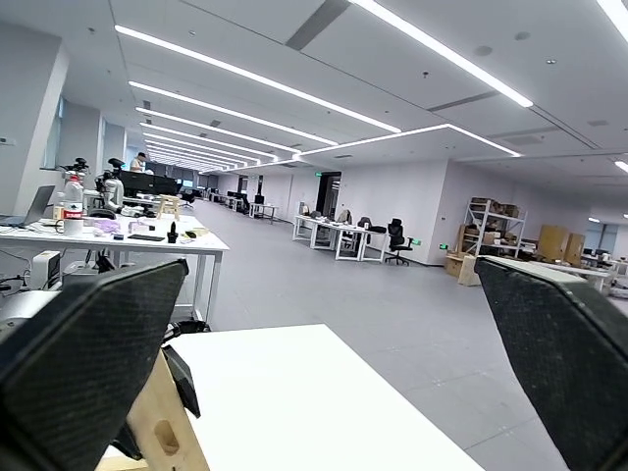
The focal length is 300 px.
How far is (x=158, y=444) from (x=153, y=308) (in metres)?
0.203

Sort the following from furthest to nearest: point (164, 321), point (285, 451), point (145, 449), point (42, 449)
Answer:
point (285, 451) > point (145, 449) > point (164, 321) > point (42, 449)

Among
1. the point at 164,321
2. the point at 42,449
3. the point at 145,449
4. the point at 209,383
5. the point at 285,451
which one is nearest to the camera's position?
the point at 42,449

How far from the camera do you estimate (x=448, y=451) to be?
0.501m

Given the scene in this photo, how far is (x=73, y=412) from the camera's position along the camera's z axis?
0.170ft

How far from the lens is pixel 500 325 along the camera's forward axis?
0.084m

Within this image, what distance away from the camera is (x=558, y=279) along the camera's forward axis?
2.56 inches

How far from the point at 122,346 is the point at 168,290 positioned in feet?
0.070

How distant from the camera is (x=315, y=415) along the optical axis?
1.778ft

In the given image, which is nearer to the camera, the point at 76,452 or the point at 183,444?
the point at 76,452

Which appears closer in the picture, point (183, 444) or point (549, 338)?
point (549, 338)

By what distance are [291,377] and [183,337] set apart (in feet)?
1.024

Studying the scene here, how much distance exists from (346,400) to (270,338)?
11.76 inches

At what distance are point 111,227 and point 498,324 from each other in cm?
242.3

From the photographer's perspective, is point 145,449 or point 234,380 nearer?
point 145,449

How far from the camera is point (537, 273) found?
70mm

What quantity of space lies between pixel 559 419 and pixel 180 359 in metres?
0.256

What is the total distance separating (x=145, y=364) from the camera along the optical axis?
0.077m

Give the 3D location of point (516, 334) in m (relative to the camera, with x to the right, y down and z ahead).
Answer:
(0.049, 0.022, 0.077)

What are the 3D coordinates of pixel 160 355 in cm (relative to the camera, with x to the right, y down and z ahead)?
(-11.8, 7.6, 21.2)

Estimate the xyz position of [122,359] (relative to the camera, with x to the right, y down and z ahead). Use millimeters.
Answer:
(-46, 25, 67)

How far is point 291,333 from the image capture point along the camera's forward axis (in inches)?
33.90

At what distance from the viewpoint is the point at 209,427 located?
481mm
